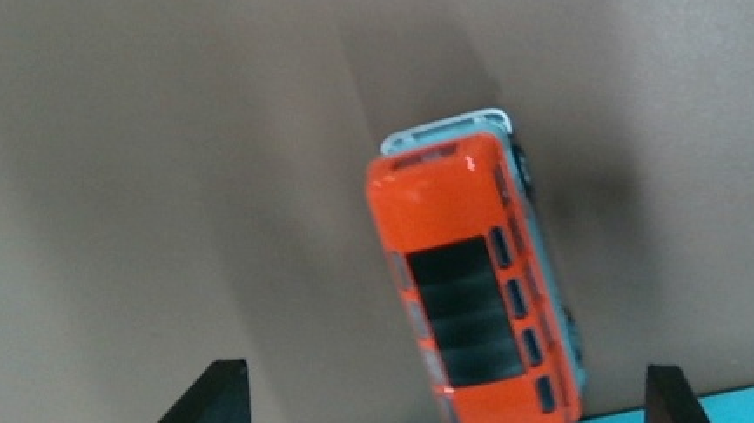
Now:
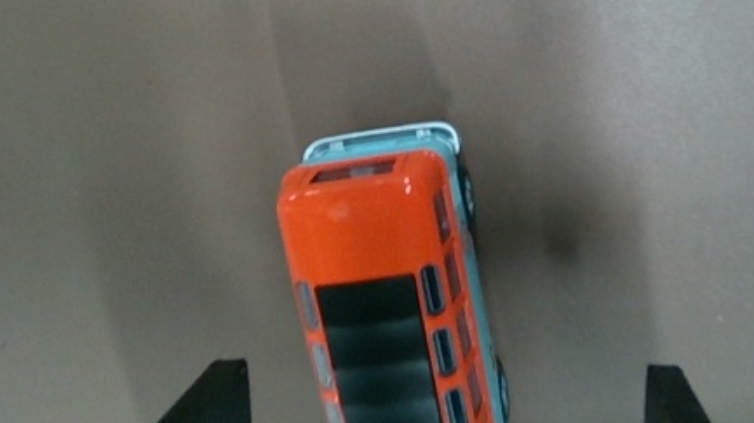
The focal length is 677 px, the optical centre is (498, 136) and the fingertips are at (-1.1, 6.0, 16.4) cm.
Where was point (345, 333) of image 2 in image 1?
[433, 289]
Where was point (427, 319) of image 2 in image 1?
[499, 272]
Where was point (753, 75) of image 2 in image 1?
out of view
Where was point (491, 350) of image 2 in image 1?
[558, 299]
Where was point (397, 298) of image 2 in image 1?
[472, 257]
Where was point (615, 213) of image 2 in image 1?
[654, 170]
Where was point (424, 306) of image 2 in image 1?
[495, 261]
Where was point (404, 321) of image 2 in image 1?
[480, 275]
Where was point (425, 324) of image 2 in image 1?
[498, 276]
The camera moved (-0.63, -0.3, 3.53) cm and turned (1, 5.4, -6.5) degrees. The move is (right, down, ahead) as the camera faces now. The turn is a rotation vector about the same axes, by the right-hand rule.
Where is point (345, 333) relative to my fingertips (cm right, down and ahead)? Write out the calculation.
Match in image 1: (433, 289)
Lens distortion: small
With the camera's turn undone = (433, 289) rotated by (-1, -5.4, 6.5) degrees = (350, 292)
Disparity in y = 292 - 333 = -41 px
Pixels from centre = 292 - 136 = 156 px
Depth = (focal length * move down - pixels from centre * move ahead) / disparity = (677 * (-0.3) - 156 * 3.53) / (-41) = (-203.1 - 550.68) / (-41) = -753.78 / (-41) = 18.4 cm
Right of the camera = (x - centre x) * depth / focal length = (345 - 498) * 18.4 / 677 = -4.2 cm
Down from the camera = (y - centre y) * depth / focal length = (333 - 136) * 18.4 / 677 = 5.4 cm
From the fingertips = (right, down, depth) - fingertips = (-4.2, 5.4, 18.4) - (-1.1, 6.0, 16.4) = (-3.1, -0.6, 2.0) cm
Is that point where the fingertips would close? no
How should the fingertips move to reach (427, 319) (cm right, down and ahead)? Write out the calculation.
Match in image 1: (499, 272)
Lens distortion: small
With the camera's turn undone = (499, 272) rotated by (-1, -5.4, 6.5) degrees = (419, 281)
Disparity in y = 281 - 319 = -38 px
Pixels from centre = 281 - 136 = 145 px
Depth = (focal length * move down - pixels from centre * move ahead) / disparity = (677 * (-0.3) - 145 * 3.53) / (-38) = (-203.1 - 511.85) / (-38) = -714.95 / (-38) = 18.8 cm
Right of the camera = (x - centre x) * depth / focal length = (427 - 498) * 18.8 / 677 = -2.0 cm
Down from the camera = (y - centre y) * depth / focal length = (319 - 136) * 18.8 / 677 = 5.1 cm
From the fingertips = (right, down, depth) - fingertips = (-2.0, 5.1, 18.8) - (-1.1, 6.0, 16.4) = (-0.9, -0.9, 2.4) cm
Is that point where the fingertips would close? no
